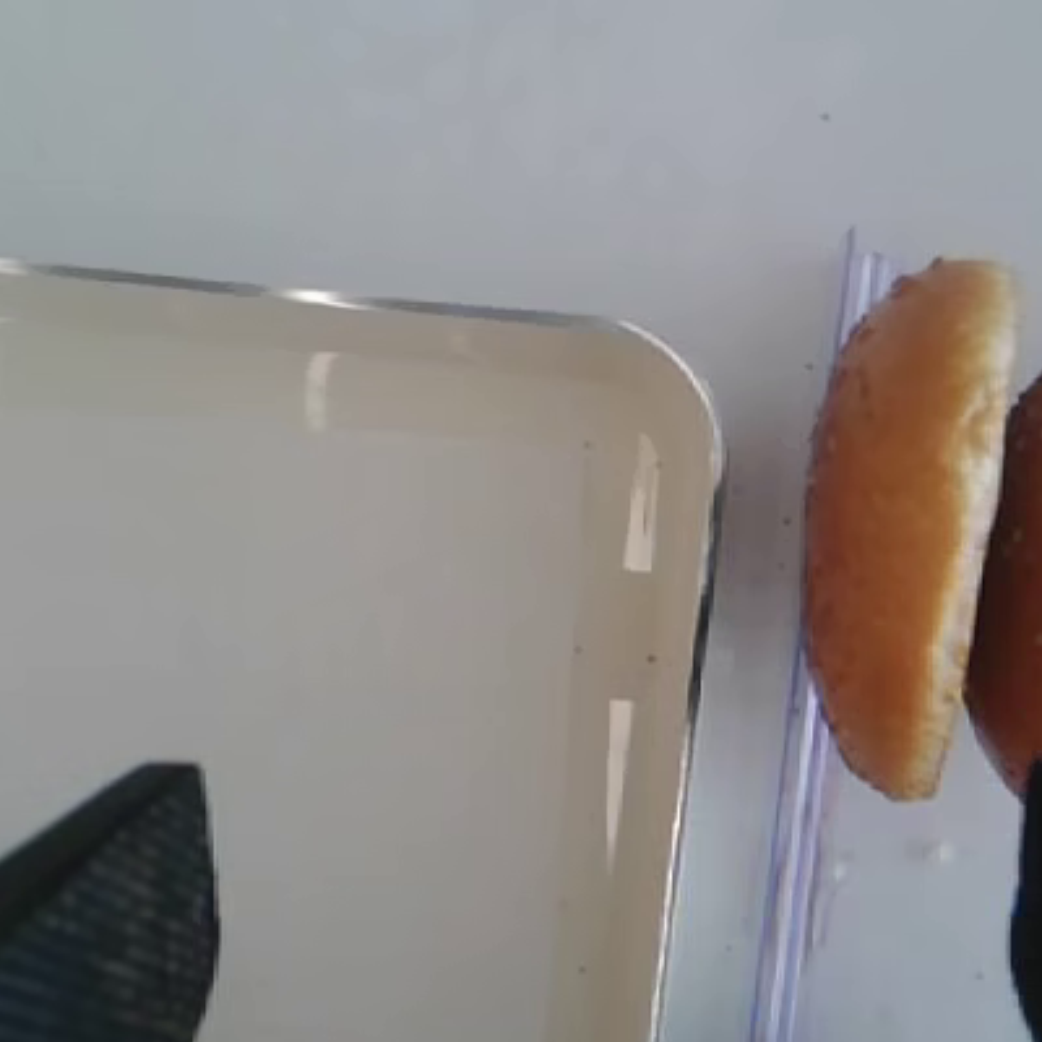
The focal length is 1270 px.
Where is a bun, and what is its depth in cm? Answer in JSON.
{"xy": [907, 454], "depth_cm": 18.4}
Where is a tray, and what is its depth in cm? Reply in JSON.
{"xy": [368, 558], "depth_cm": 29.0}
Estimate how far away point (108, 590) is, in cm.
29.6
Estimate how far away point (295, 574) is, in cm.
29.2
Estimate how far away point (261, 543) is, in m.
0.292
